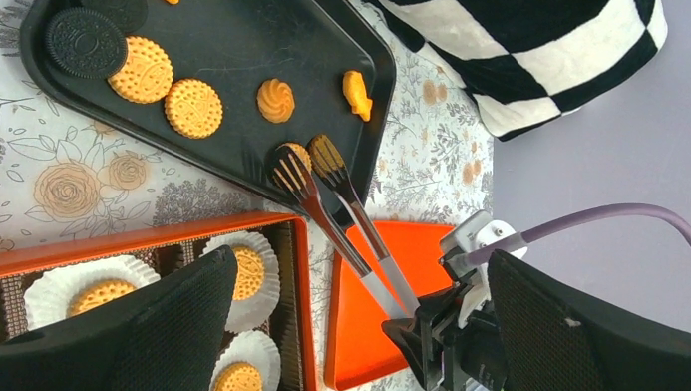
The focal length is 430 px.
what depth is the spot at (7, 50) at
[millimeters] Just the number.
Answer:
279
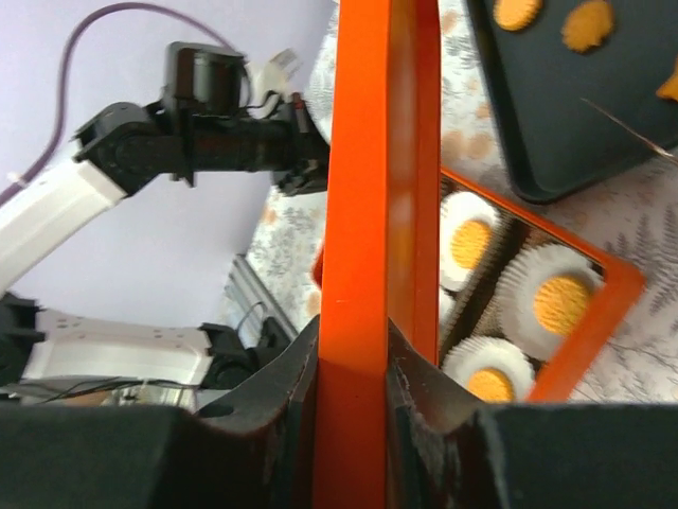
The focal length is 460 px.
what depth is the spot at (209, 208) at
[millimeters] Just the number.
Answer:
862
